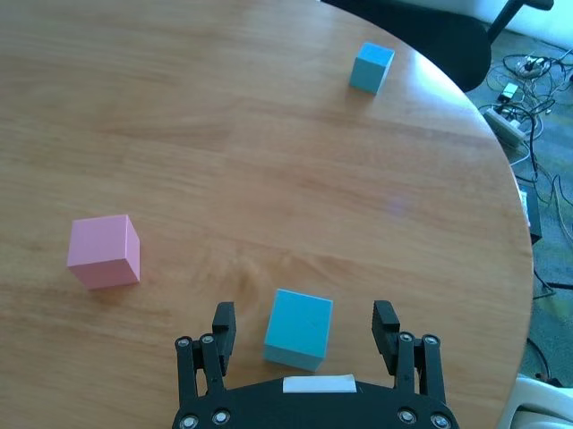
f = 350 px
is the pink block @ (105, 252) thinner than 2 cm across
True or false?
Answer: false
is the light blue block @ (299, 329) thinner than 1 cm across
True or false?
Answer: false
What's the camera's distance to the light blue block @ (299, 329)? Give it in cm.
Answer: It's about 17.2 cm away.
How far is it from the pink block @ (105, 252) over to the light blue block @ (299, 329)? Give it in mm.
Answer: It comes to 112 mm.
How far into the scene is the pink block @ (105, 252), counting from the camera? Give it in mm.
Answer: It's about 189 mm away.
